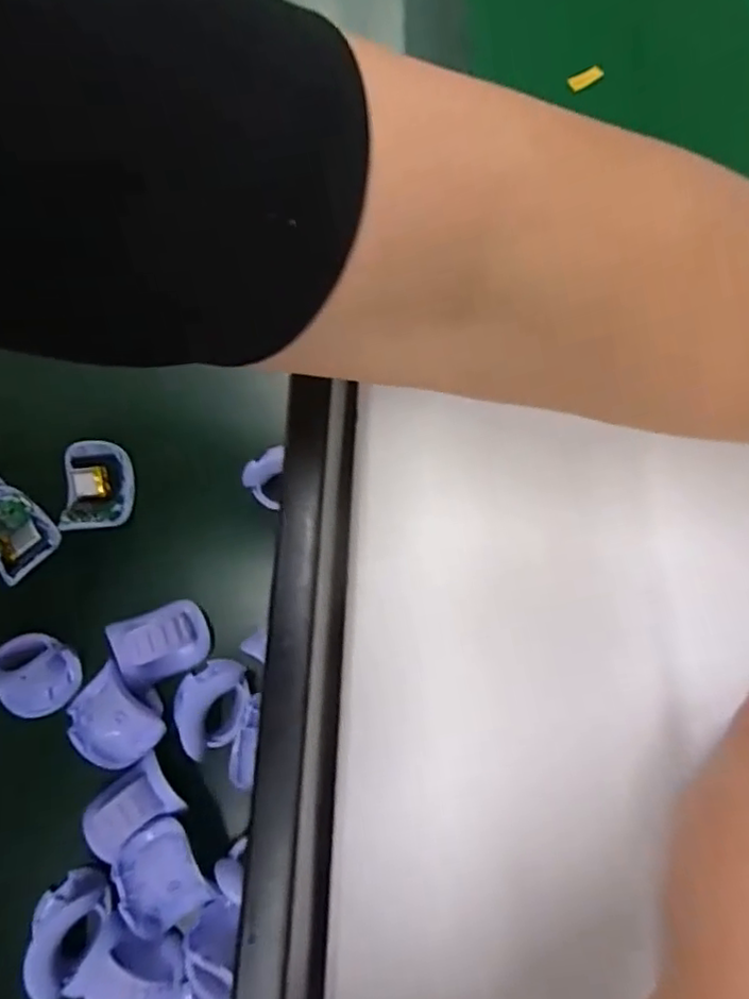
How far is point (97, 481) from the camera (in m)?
0.297
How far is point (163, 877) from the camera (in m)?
0.240
